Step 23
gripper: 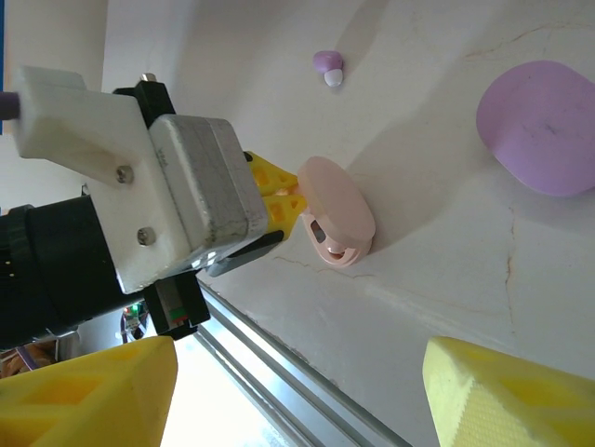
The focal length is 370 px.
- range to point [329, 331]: 257 mm.
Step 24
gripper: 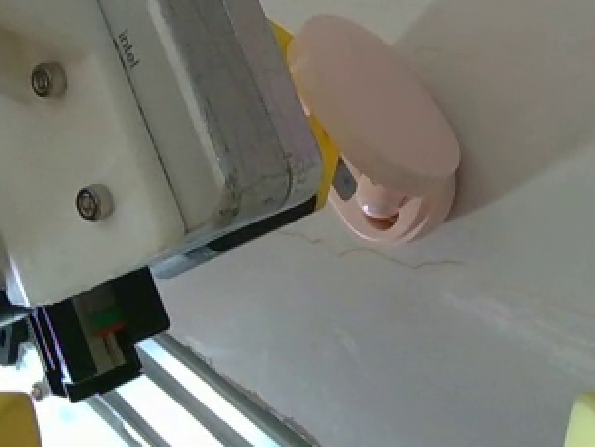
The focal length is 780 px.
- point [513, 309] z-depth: 221 mm.
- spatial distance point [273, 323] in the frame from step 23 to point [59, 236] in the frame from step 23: 190 mm.
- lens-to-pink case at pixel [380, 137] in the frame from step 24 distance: 190 mm.
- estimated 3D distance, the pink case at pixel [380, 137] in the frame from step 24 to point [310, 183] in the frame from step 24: 72 mm.
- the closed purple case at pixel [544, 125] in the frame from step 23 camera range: 141 mm.
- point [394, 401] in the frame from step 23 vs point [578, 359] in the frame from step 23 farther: Point [394, 401] in the frame from step 23.
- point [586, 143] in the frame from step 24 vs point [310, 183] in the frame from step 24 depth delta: 79 mm.
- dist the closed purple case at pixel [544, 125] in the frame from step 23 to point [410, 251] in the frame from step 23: 94 mm.
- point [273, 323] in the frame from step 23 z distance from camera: 301 mm.
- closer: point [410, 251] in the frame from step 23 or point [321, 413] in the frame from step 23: Point [410, 251] in the frame from step 23.
